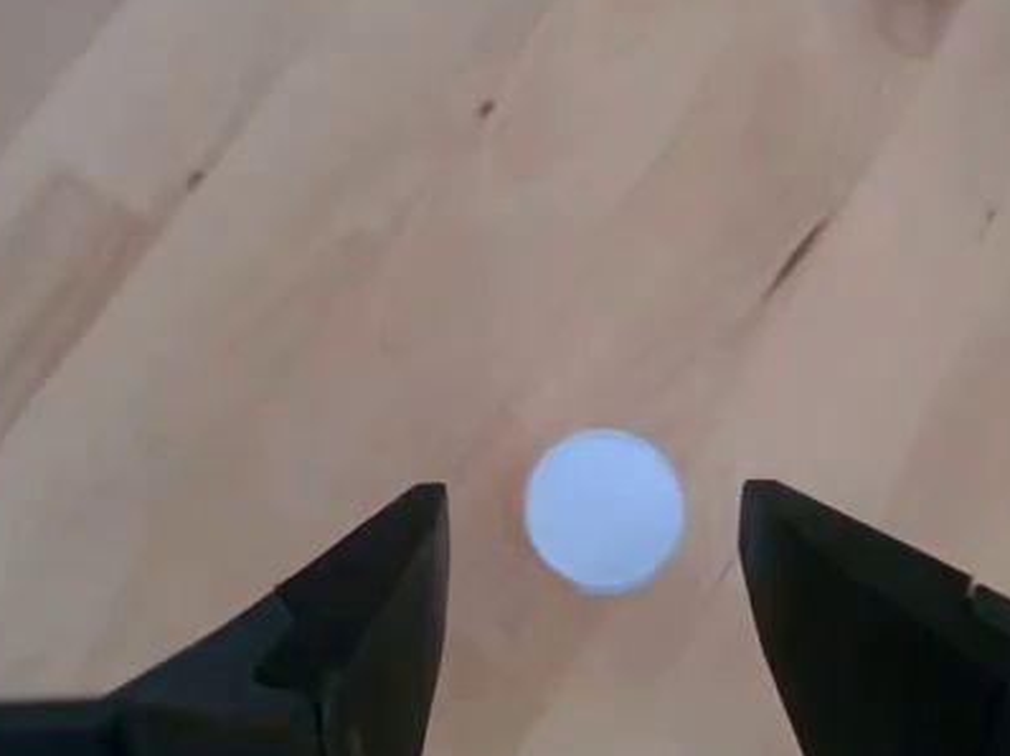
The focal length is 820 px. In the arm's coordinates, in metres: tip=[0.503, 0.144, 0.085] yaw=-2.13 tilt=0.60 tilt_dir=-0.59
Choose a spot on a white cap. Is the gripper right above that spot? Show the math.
White cap: at (602, 516)
Spot straight below the gripper: (588, 533)
Offset right in the picture ~ 0.003 m
Offset up in the picture ~ 0.003 m
Picture right, in the arm's axes = (cos(yaw), sin(yaw)) = (cos(-2.13), sin(-2.13)) = (-0.531, -0.848)
Picture up, in the arm's axes = (-sin(yaw), cos(yaw)) = (0.848, -0.531)
Move = offset right * picture right + offset up * picture up = 0.003 * (-0.531, -0.848) + 0.003 * (0.848, -0.531) = (0.001, -0.004) m
Target = tip + move = (0.503, 0.144) + (0.001, -0.004) = (0.504, 0.140) m
Length of the move = sqrt(0.001**2 + (-0.004)**2) = 0.004 m
Lined up (within 0.02 m)? 0.004 < 0.02, so yes
